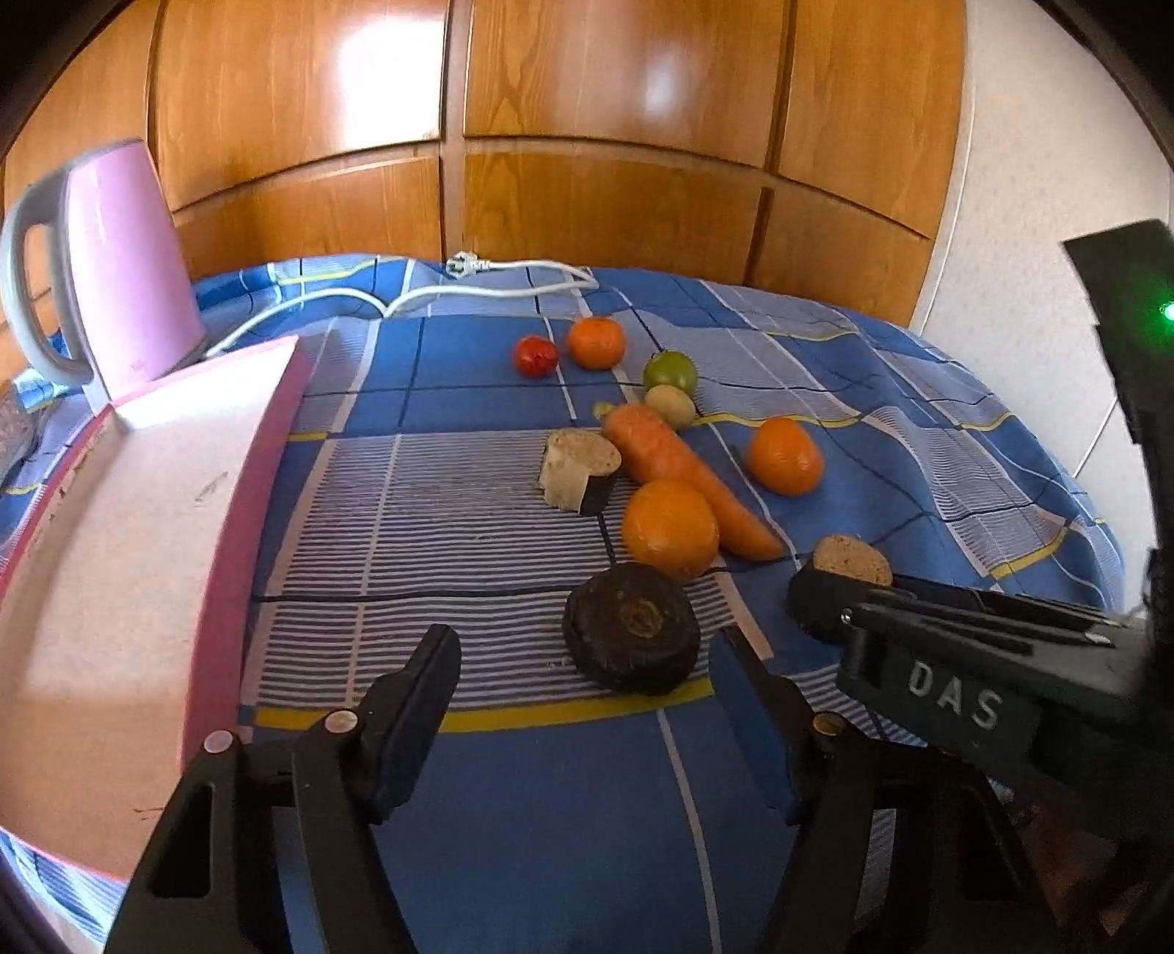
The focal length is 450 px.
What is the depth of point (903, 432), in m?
0.250
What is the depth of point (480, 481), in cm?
19.8
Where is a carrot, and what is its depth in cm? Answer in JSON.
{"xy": [684, 472], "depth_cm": 18.3}
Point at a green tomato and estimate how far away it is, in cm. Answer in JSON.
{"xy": [670, 370], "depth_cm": 25.3}
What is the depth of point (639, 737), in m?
0.120
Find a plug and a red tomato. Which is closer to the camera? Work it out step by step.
Plug: pixel (465, 263), depth ≈ 42.4 cm
Red tomato: pixel (535, 357), depth ≈ 26.7 cm
Depths: 26.7 < 42.4
Closer to the camera: red tomato
